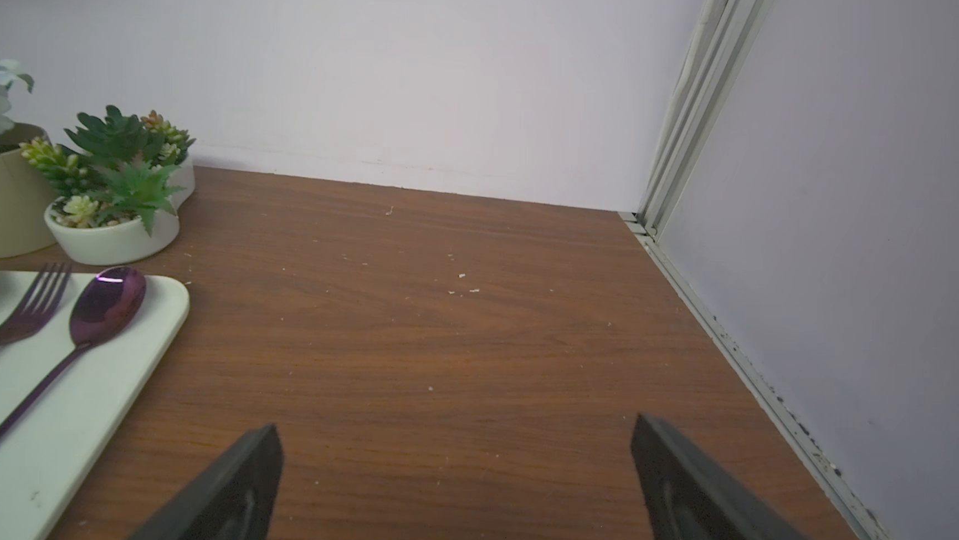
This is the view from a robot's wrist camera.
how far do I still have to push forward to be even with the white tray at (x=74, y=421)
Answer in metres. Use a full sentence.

Counting only the direction the gripper points, the white tray at (x=74, y=421) is ahead of the jaw tips by 0.078 metres.

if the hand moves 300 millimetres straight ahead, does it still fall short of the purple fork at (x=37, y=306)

no

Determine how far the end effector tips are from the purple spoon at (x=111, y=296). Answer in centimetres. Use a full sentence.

From the end effector fingertips to the purple spoon at (x=111, y=296) it is 27.8 centimetres.

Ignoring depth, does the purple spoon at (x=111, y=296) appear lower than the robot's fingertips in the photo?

No.

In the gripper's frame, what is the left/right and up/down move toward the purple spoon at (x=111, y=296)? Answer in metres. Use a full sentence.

In the gripper's own frame, pointing the fingers straight at the purple spoon at (x=111, y=296) calls for a shift of 0.230 metres left and 0.061 metres down.

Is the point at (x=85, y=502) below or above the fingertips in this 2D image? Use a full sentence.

In the 2D image, the point at (x=85, y=502) is below the fingertips.

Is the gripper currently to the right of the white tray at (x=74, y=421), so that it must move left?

yes

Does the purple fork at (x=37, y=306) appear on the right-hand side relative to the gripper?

no

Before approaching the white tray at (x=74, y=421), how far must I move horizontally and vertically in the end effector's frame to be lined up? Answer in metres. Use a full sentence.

The sideways and vertical offset from the gripper's axis to the white tray at (x=74, y=421) is 0.209 metres left and 0.093 metres down.

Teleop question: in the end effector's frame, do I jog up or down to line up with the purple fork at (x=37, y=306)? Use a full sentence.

To aim directly at the purple fork at (x=37, y=306), the end effector must shift, in its own frame, down.

